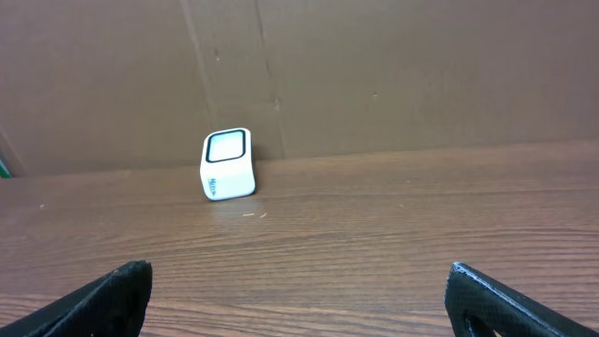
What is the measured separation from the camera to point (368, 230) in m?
0.406

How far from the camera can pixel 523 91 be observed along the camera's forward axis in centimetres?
53.0

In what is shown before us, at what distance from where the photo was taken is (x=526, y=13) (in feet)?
1.573

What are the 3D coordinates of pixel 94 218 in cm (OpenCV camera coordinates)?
(-37.1, 9.1, 54.7)

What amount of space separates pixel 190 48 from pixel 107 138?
1.072 feet

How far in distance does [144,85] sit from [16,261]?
38.5 centimetres

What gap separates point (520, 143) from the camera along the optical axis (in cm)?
56.9

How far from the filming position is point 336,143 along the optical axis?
0.634 meters

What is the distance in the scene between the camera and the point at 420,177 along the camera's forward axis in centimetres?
50.9

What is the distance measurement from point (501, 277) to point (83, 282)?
0.495 m

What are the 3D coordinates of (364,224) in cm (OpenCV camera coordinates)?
(8.9, 7.6, 42.0)

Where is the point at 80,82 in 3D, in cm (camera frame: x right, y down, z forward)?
(-49.0, -19.2, 67.3)

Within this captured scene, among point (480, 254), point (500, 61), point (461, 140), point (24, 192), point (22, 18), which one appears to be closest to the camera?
point (480, 254)

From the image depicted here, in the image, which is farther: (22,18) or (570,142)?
(22,18)

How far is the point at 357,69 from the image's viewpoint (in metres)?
0.560

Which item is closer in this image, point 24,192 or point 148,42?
point 148,42

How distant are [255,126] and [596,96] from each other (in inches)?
23.93

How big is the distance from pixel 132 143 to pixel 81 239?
0.295 metres

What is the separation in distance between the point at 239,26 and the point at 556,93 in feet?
1.865

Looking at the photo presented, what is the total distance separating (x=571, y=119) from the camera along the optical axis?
53.7cm

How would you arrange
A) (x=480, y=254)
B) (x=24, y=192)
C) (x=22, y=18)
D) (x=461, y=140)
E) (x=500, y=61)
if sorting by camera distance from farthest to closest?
(x=24, y=192)
(x=22, y=18)
(x=461, y=140)
(x=500, y=61)
(x=480, y=254)

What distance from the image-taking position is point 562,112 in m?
0.535

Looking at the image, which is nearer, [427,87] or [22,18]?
[427,87]
